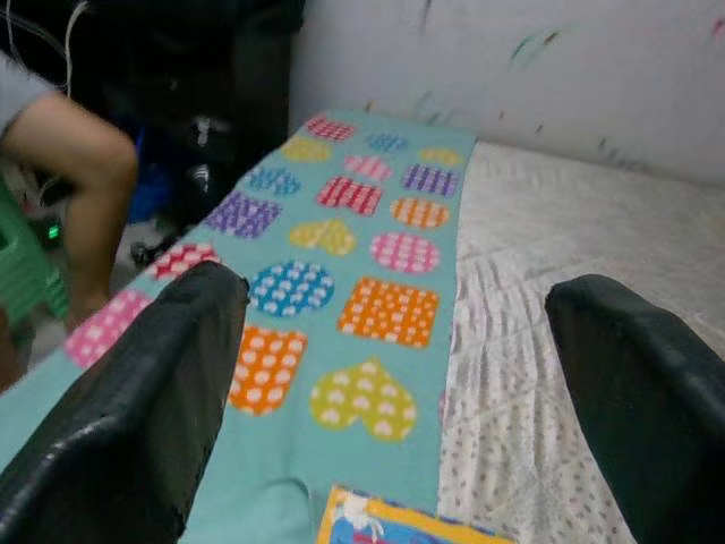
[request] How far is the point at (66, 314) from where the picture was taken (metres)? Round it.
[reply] 1.11 meters
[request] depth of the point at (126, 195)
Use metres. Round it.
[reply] 0.95 meters
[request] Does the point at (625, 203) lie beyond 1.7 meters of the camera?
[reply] no
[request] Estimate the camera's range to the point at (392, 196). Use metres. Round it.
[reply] 1.02 meters
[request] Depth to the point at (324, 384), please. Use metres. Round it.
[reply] 0.57 meters
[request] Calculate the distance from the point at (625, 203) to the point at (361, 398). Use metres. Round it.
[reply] 0.94 meters
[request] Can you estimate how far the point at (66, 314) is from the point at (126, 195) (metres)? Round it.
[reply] 0.38 meters
